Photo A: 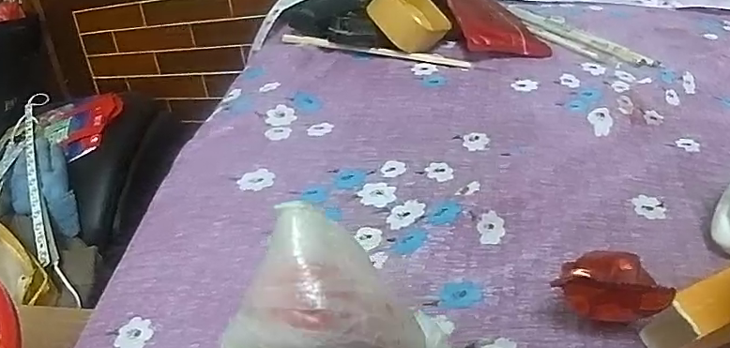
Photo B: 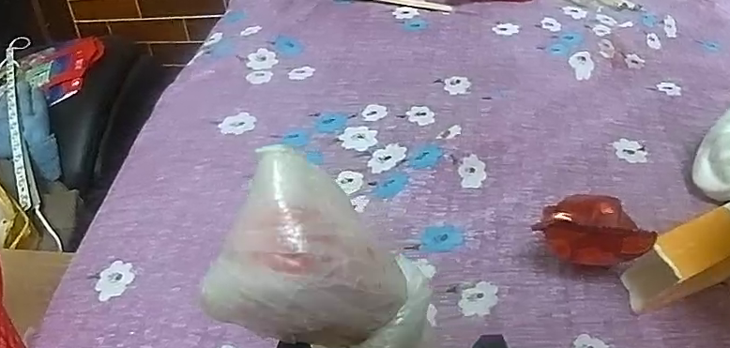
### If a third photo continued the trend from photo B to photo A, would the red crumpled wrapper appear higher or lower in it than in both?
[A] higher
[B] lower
[B]

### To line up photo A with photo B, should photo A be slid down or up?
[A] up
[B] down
[A]

